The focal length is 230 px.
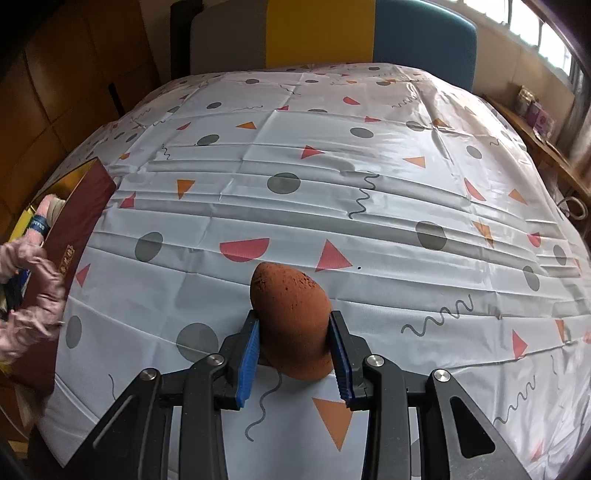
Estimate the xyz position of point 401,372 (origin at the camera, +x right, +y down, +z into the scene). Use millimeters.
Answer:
(40, 42, 69)

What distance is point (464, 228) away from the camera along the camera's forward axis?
0.17 metres

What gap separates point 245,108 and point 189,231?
0.925 ft

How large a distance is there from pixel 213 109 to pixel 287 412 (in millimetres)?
452

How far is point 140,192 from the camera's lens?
0.21 meters

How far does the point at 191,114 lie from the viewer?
330 millimetres

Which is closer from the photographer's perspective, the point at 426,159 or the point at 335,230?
the point at 335,230

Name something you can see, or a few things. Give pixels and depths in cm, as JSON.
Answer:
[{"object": "brown egg-shaped sponge", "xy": [290, 314], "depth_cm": 10.2}]

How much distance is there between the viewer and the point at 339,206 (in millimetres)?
184

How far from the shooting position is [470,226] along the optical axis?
16.9 cm

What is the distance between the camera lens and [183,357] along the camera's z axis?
12.3cm

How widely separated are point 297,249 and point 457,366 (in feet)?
0.47

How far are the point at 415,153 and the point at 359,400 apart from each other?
26.8cm

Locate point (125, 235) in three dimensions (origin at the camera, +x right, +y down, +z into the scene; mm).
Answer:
(-164, -22, 176)

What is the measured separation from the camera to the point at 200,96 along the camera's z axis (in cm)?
36.9

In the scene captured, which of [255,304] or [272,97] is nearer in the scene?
[255,304]

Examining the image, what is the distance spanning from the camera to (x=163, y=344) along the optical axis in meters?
0.13
